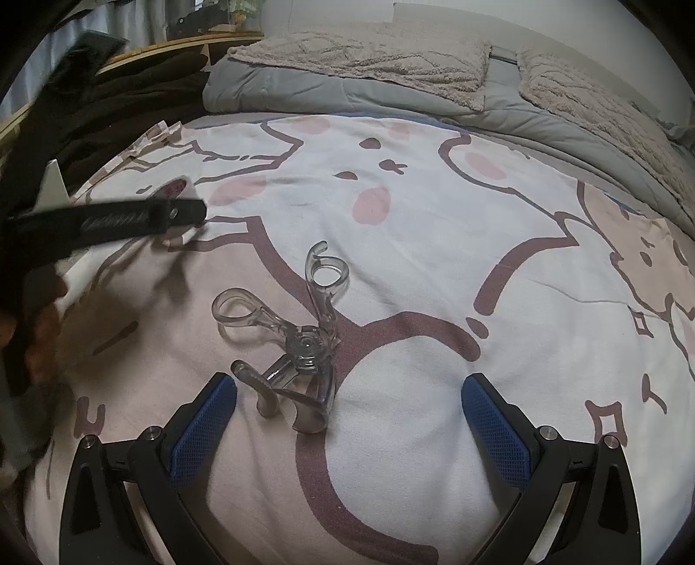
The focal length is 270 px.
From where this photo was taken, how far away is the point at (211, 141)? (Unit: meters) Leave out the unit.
0.329
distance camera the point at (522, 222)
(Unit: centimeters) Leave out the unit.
17.4
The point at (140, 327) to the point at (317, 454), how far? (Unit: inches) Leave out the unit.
4.5
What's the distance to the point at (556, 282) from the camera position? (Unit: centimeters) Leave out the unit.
13.1
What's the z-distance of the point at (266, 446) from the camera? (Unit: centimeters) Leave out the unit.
7.9
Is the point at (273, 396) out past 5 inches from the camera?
No.
